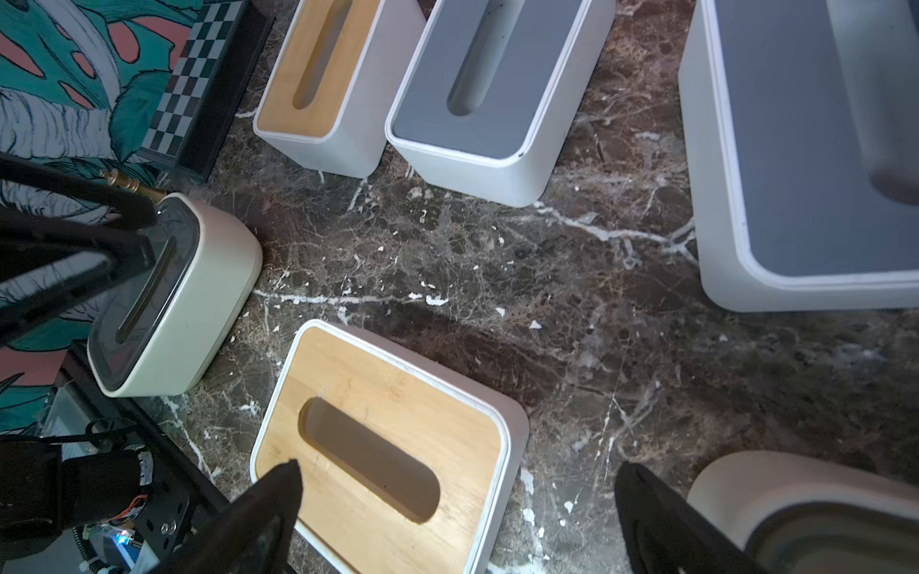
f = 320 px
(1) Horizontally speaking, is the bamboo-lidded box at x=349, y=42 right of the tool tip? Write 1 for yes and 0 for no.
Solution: 0
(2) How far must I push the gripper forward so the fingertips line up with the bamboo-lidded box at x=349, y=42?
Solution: That'd be 299 millimeters.
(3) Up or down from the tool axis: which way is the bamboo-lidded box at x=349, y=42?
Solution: You'd move up.
